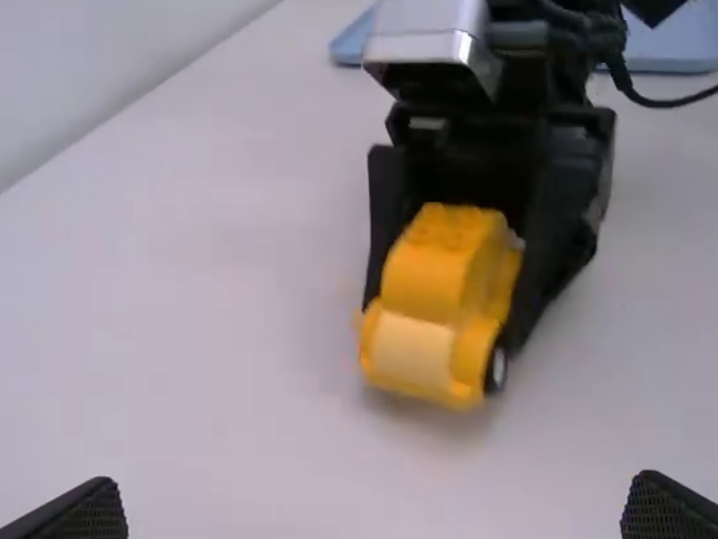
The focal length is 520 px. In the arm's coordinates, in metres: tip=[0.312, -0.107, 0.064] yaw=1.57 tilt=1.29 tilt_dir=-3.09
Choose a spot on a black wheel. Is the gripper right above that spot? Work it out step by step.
Black wheel: pixel (498, 368)
Going straight down, the gripper lands: below the image
Offset right in the image ≈ 0.038 m
Offset up in the image ≈ 0.093 m
Image right, in the arm's axes = (cos(yaw), sin(yaw)) = (cos(1.57), sin(1.57)) = (0.001, 1.000)
Image up, in the arm's axes = (-sin(yaw), cos(yaw)) = (-1.000, 0.001)
Move = offset right × image right + offset up × image up = 0.038 × (0.001, 1.000) + 0.093 × (-1.000, 0.001) = (-0.093, 0.038) m
New position = tip + move = (0.312, -0.107) + (-0.093, 0.038) = (0.219, -0.069) m
Length of the move = √((-0.093)² + 0.038²) = 0.100 m
Lined up (within 0.02 m)? 0.100 ≥ 0.02, so no
